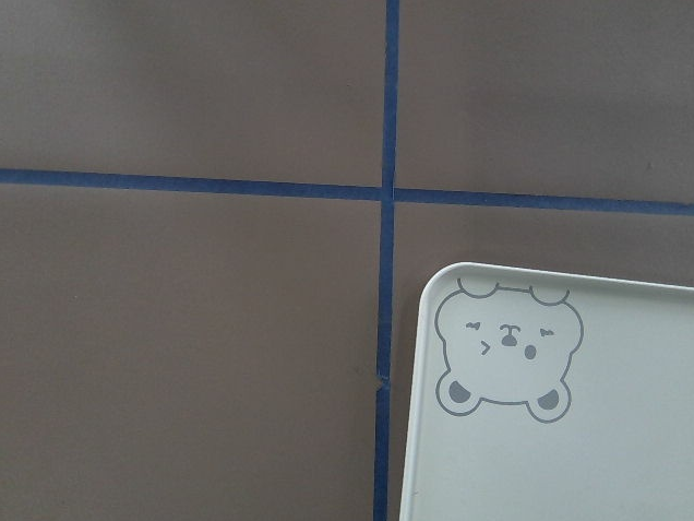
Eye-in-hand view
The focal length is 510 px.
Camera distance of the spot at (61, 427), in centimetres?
approx. 33.9 centimetres
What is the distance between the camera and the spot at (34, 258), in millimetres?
approx. 344 millimetres
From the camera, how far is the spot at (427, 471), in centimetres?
approx. 35.7 centimetres
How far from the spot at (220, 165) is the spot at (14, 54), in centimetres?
approx. 16.0 centimetres
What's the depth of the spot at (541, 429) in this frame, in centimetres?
approx. 36.9 centimetres
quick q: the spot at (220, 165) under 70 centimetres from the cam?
yes
